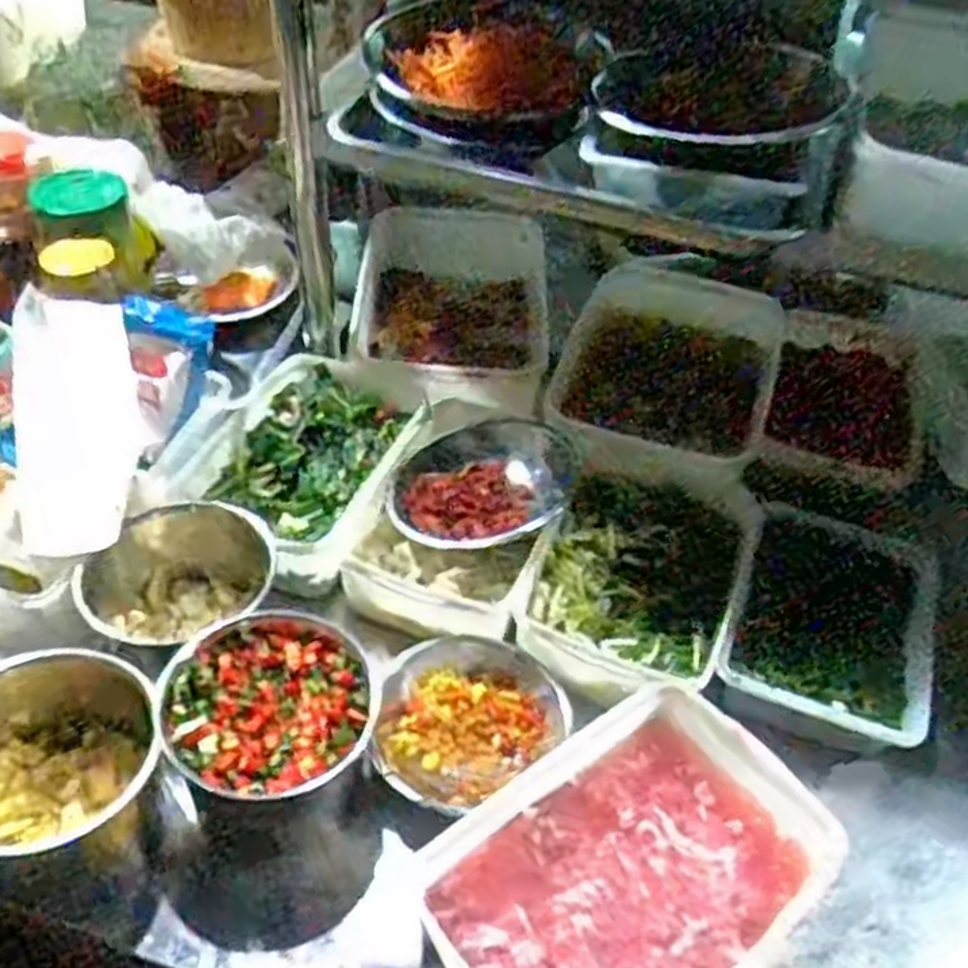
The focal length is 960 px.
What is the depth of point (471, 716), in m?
0.794
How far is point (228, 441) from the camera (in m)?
0.970
